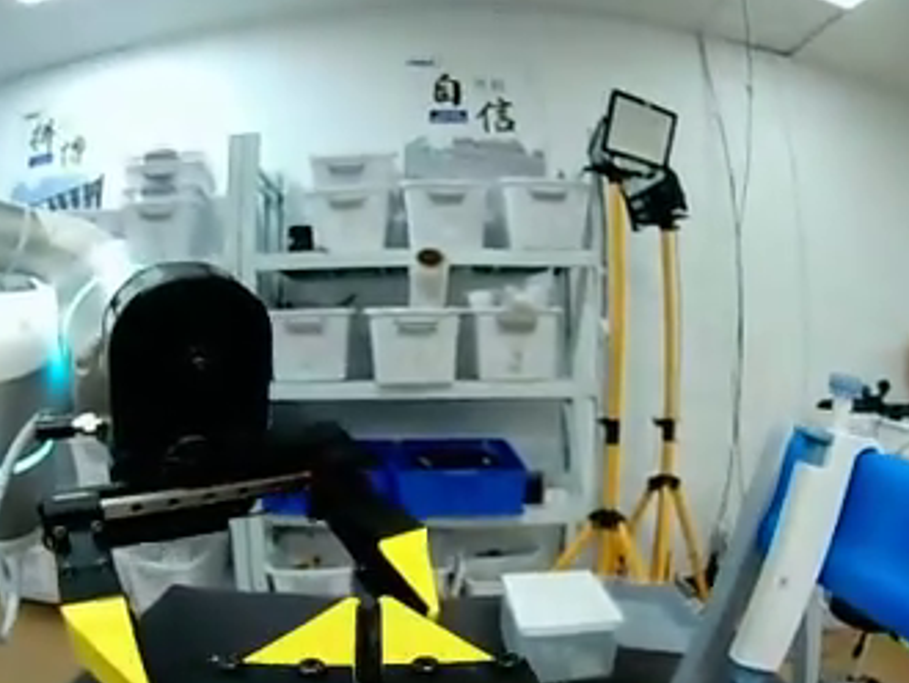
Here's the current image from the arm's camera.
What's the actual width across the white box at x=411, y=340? 0.25m
